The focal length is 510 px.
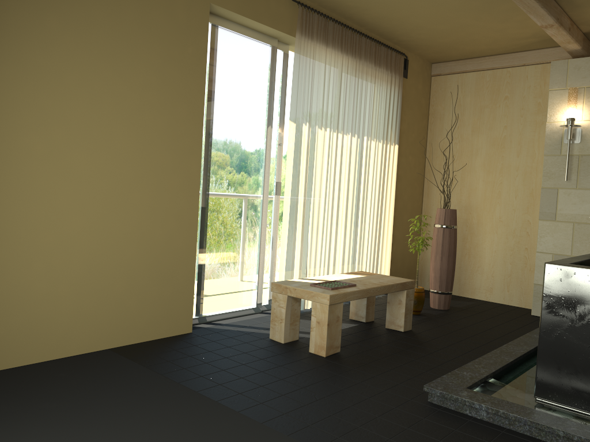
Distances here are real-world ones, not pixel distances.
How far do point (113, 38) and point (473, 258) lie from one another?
4.29 meters

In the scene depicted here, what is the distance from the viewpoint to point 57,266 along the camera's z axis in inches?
113

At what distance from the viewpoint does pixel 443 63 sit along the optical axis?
5891 mm

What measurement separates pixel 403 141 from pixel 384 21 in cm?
141

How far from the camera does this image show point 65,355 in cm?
295

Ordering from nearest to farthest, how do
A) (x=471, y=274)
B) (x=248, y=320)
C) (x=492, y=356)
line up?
(x=492, y=356), (x=248, y=320), (x=471, y=274)

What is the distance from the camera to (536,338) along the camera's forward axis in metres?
3.72

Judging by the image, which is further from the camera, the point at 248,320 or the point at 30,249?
the point at 248,320

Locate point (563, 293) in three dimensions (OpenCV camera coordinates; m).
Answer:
(1.34, 0.40, 2.56)

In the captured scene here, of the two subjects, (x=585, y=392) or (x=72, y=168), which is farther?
(x=72, y=168)

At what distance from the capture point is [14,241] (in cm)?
270

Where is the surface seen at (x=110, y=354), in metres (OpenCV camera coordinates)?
(-1.10, 0.84, 3.05)

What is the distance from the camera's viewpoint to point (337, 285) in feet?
11.7

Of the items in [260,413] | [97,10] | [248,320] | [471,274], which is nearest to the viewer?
[260,413]

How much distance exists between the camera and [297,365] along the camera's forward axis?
3062 mm

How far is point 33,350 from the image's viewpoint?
2.81 m

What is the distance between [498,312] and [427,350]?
1.80m

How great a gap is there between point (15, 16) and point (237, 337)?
2.34 metres

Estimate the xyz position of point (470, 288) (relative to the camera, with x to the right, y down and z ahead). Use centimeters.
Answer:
(194, 83, 565)

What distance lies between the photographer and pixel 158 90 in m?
3.29

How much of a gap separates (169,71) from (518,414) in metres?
2.79

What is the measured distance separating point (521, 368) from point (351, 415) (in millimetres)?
1439
